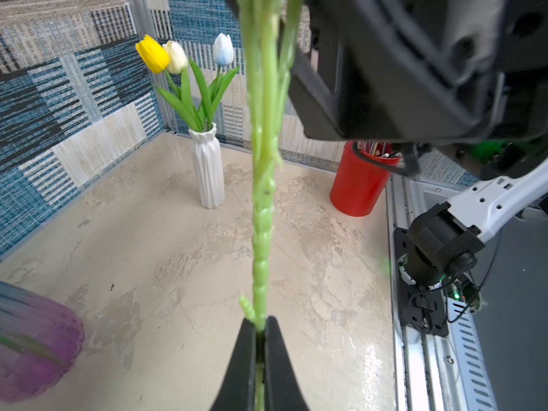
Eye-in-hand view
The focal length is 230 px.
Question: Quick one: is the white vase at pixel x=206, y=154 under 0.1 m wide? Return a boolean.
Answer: true

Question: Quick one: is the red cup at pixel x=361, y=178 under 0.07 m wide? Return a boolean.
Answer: false

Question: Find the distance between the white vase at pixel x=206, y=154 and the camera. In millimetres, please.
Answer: 443 mm

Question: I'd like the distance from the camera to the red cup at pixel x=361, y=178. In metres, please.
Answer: 0.477 m

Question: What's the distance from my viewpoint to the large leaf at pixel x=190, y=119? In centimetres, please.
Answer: 40.6 cm

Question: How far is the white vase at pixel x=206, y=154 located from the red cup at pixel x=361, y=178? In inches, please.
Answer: 12.5 in

